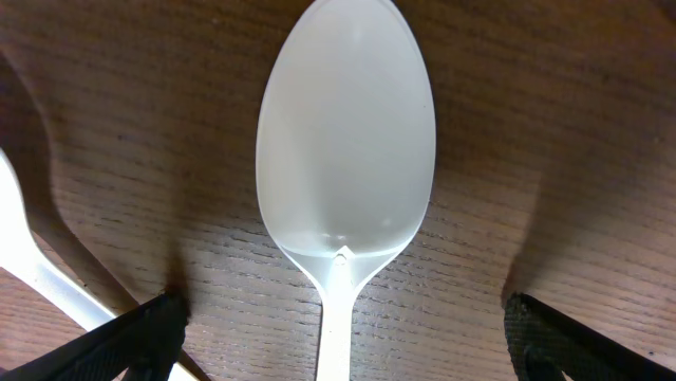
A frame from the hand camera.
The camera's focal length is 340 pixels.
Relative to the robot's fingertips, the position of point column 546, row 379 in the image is lower.
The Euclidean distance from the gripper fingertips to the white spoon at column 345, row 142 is 5.1 centimeters.
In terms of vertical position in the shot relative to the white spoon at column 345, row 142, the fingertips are further down.
